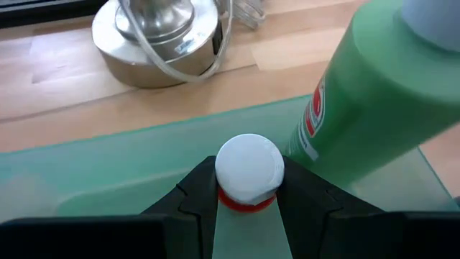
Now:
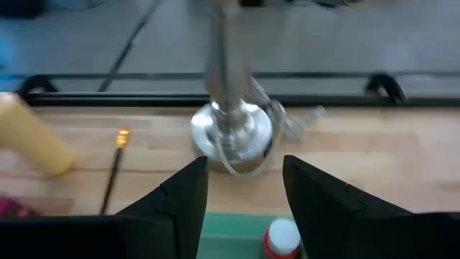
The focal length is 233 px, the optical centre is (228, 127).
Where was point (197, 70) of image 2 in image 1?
hidden
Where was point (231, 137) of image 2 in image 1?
[157, 23]
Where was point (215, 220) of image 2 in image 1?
[163, 151]
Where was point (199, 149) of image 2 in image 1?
[111, 56]
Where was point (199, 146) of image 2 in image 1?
[109, 50]
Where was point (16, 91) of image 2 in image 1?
out of view
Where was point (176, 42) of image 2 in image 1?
out of view
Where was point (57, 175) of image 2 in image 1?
out of view
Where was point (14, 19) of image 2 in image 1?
out of view
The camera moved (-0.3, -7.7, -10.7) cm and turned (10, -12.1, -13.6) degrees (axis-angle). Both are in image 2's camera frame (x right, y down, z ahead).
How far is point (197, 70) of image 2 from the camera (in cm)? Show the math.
Same point in image 1: hidden, so can't triangulate
Depth by eye ≈ 190.9 cm
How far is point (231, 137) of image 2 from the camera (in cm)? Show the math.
Same point in image 1: (157, 23)
Lens distortion: small
With the camera's turn undone = (157, 23) rotated by (-10, 12.1, 13.6) degrees = (230, 64)
Disparity in y = 64 - 137 = -73 px
Pixels from centre = 64 - 127 = -63 px
Depth = (focal length * move down - pixels from centre * move ahead) / disparity = (233 * (-7.7) - (-63) * (-10.7)) / (-73) = (-1794.1 - 674.1) / (-73) = -2468.2 / (-73) = 33.8 cm
